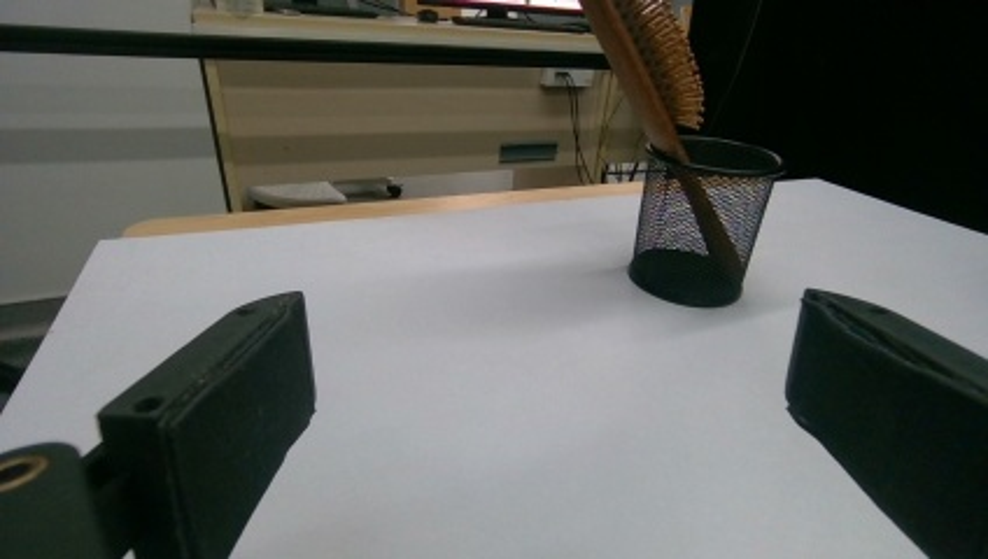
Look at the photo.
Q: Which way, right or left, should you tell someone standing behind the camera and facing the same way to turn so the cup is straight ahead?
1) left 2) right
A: 2) right
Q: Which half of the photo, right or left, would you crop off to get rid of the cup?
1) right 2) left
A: 1) right
